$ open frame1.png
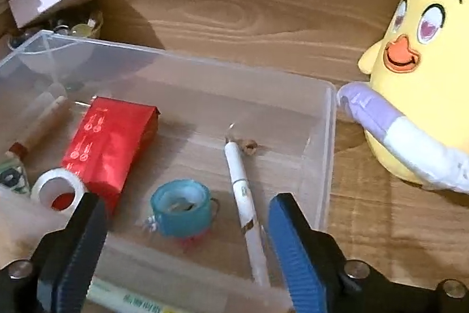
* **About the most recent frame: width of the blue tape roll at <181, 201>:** 0.040 meters
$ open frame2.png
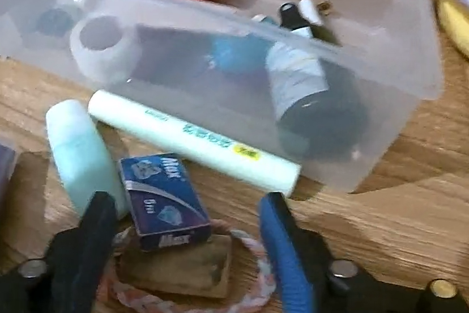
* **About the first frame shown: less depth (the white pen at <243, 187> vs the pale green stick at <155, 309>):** the pale green stick
